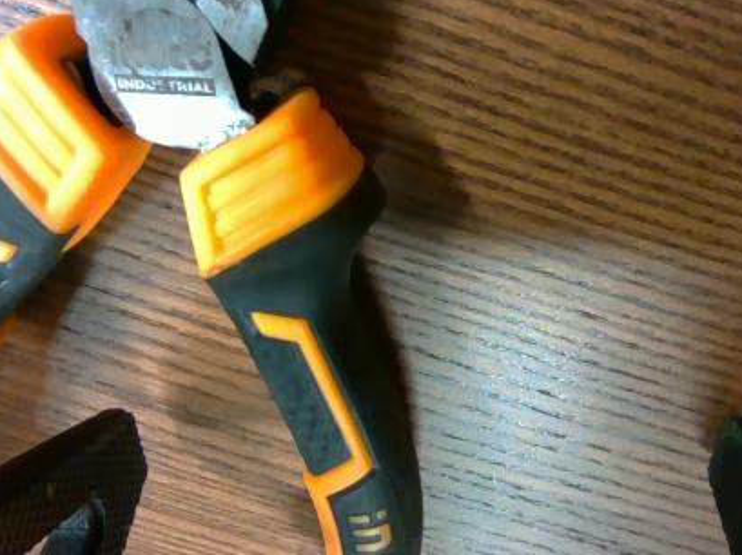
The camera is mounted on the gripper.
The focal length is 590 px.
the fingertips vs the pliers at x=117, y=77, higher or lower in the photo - lower
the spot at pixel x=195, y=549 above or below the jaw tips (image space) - below
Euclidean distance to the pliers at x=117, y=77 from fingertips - 0.069 metres
